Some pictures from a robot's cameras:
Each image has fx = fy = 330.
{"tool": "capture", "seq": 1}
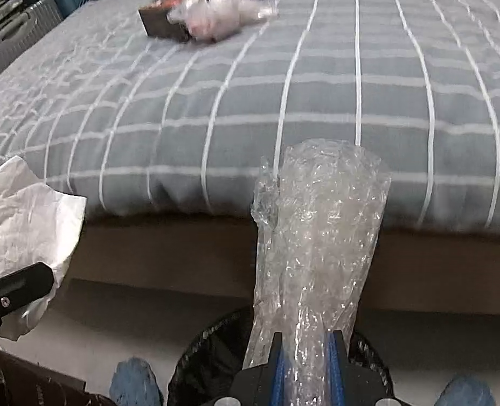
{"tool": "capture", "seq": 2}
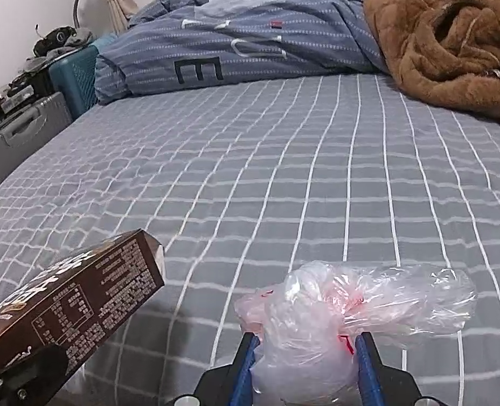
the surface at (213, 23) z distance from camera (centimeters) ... 92
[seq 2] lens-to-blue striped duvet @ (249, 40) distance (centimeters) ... 88
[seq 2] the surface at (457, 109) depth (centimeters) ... 59
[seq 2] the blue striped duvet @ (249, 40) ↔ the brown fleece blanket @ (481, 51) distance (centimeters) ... 61
